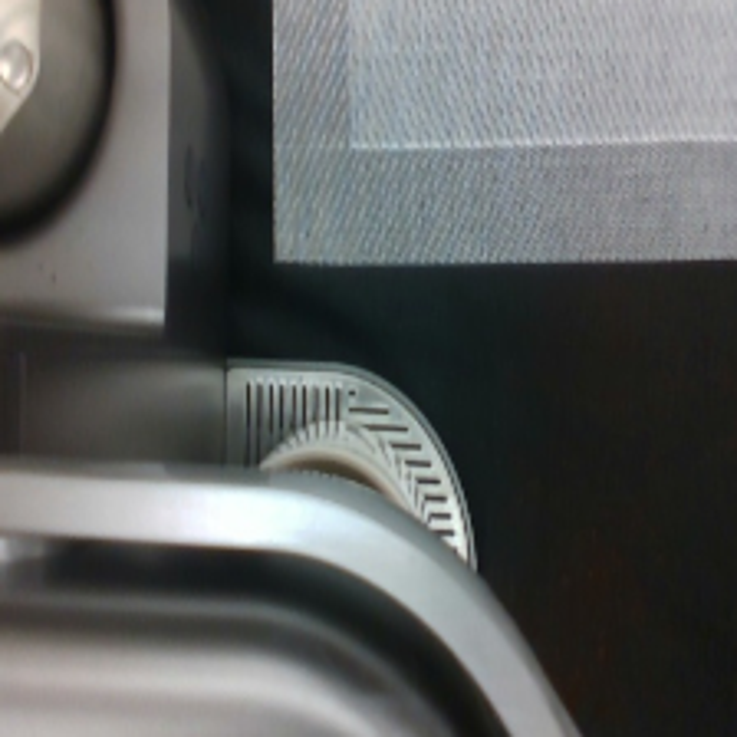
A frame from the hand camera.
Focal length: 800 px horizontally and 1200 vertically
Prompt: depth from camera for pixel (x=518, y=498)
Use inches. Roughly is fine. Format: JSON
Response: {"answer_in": 17}

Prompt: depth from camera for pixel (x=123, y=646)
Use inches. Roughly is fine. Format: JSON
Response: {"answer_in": 5}

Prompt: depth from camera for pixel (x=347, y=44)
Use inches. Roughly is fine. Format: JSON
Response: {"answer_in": 17}

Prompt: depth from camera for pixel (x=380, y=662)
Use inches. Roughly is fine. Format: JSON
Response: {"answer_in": 5}

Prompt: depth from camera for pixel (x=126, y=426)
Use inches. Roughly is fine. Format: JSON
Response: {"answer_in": 10}

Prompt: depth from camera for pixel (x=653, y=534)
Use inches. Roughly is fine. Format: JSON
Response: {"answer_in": 17}

